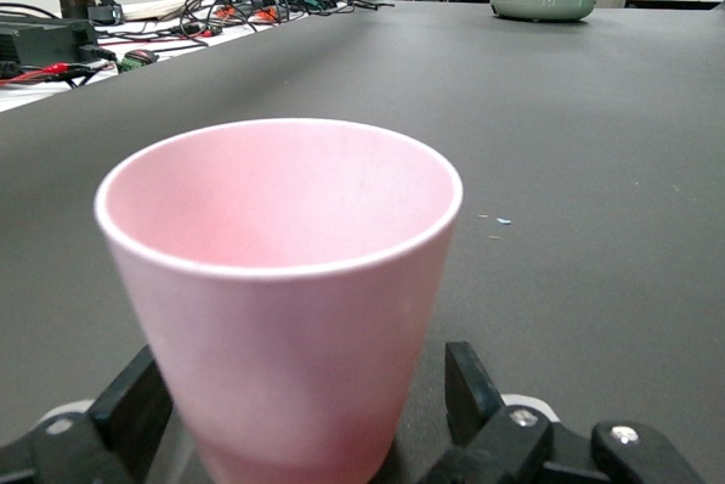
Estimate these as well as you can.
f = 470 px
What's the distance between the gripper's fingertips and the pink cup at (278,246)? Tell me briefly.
The distance separating the pink cup at (278,246) from the fingertips is 0.051 m.
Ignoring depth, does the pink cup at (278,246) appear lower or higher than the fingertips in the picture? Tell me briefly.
In the picture, the pink cup at (278,246) appears higher than the fingertips.
